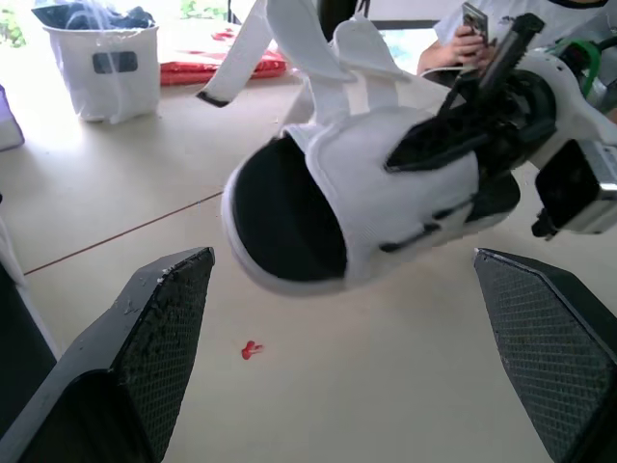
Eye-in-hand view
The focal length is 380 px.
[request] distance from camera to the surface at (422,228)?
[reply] About 6.4 inches from the camera.
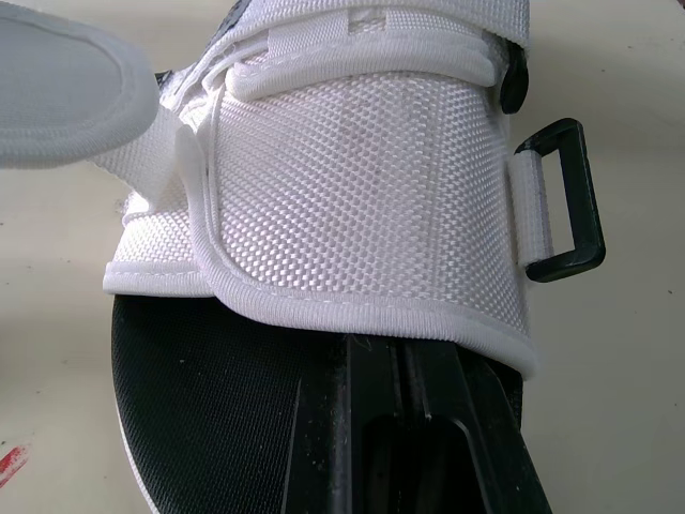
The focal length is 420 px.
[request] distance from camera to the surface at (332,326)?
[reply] About 2.7 inches from the camera.
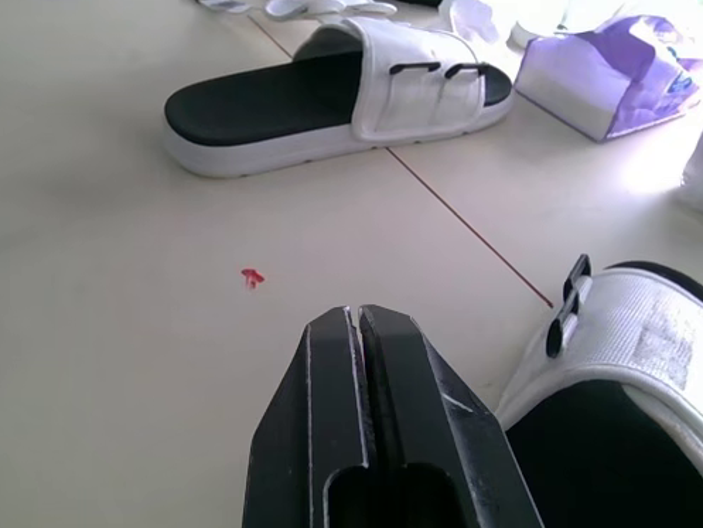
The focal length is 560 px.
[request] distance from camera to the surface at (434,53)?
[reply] About 14.5 inches from the camera.
